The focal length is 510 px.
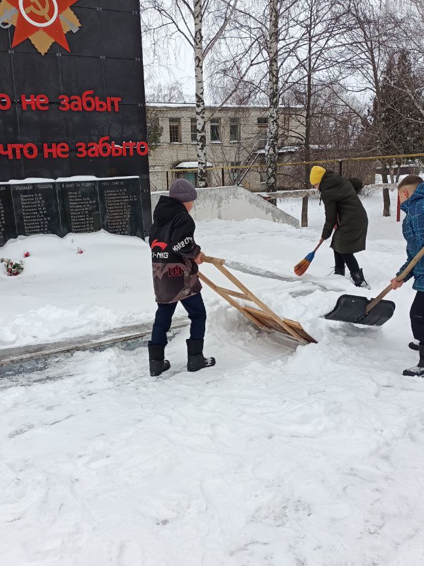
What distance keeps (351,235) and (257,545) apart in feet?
16.3

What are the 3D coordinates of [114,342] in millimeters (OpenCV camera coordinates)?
(-915, 555, 4743)

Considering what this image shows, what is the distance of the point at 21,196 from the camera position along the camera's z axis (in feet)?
25.9

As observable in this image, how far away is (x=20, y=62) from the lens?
7915 millimetres

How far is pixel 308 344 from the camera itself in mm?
4594

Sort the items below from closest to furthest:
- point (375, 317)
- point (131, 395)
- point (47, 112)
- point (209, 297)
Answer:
point (131, 395) → point (375, 317) → point (209, 297) → point (47, 112)

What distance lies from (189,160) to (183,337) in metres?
31.8

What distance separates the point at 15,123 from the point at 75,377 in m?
5.40

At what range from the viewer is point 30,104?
8051 millimetres

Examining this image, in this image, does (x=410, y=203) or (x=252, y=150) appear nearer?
(x=410, y=203)

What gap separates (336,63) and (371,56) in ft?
7.76

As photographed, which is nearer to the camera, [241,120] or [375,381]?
[375,381]

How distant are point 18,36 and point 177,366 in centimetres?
626

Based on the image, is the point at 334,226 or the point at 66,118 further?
the point at 66,118

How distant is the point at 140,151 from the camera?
9.06 m

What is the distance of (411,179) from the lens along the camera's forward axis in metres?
4.21

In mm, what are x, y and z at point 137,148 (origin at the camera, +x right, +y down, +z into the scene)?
(-1340, -2397, 9034)

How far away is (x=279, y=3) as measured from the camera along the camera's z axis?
14.2m

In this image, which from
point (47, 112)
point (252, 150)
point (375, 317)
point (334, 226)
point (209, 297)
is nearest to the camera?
point (375, 317)

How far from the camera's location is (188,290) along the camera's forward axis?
14.0 ft

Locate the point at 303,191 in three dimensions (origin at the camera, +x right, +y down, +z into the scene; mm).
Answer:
(2395, -2401, 13410)

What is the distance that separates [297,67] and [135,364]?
1252 centimetres

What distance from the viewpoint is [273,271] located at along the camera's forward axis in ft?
24.4
